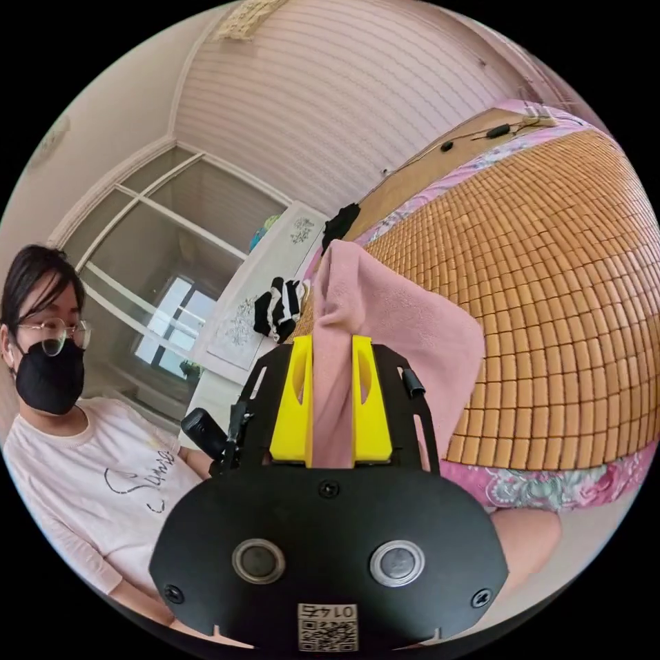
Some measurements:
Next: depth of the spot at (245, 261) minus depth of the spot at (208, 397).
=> 0.22 meters.
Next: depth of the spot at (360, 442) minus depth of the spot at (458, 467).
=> -0.14 meters.
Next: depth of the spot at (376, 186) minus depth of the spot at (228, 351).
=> 0.20 meters.
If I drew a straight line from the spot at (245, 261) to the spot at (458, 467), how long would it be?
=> 1.76 meters.
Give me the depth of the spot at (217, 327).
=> 1.30 meters.
